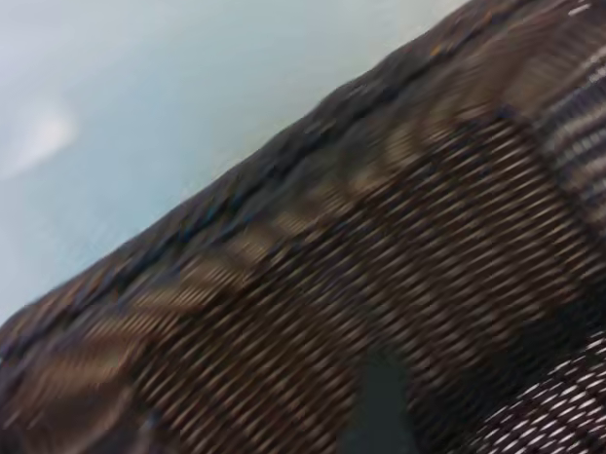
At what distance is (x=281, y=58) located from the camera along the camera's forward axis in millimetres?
236

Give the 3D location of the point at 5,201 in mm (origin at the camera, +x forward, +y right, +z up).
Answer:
(228, -133, 12)

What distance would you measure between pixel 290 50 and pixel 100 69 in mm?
87

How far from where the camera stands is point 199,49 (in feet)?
0.761

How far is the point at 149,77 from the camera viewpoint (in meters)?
0.230

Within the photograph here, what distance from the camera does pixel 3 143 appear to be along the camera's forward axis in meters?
0.226

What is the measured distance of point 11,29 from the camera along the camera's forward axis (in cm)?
22.4

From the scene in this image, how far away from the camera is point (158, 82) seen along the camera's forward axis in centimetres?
23.1

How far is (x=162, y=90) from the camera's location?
23.2 cm

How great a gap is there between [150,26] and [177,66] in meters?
0.021

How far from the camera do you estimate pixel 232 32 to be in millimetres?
233

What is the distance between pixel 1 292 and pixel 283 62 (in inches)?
6.49

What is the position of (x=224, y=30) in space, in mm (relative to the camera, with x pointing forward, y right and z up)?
(233, -36, 91)

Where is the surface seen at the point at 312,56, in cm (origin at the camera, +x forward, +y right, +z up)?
(23.6, 0.4, 8.0)

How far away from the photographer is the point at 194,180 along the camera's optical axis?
23.5 centimetres
